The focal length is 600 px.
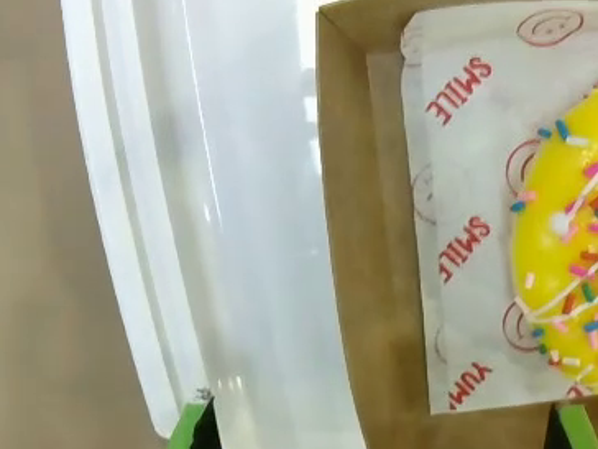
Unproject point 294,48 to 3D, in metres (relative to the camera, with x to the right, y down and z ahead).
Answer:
(-0.002, -0.048, 0.158)

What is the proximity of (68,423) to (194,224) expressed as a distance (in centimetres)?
9.6

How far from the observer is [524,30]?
0.465ft

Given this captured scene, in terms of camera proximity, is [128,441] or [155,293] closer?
[155,293]

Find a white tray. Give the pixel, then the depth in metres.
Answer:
(202, 181), 0.167 metres

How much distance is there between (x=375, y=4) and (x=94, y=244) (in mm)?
112

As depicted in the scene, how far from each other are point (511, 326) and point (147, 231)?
0.107 meters

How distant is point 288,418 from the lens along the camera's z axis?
18.3 cm

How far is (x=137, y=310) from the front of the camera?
6.08 inches

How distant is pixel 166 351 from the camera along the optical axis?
0.158m

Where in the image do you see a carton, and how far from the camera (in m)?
(370, 263), 0.156 m

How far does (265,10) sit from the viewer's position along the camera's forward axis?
0.513 ft

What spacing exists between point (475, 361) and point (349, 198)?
2.64 inches

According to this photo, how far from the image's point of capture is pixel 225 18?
0.158 m

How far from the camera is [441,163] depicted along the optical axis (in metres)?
0.160

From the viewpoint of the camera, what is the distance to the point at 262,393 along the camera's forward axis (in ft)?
0.596

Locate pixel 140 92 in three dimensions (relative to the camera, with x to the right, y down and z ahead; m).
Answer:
(-0.040, -0.033, 0.145)

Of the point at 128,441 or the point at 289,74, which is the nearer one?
the point at 289,74
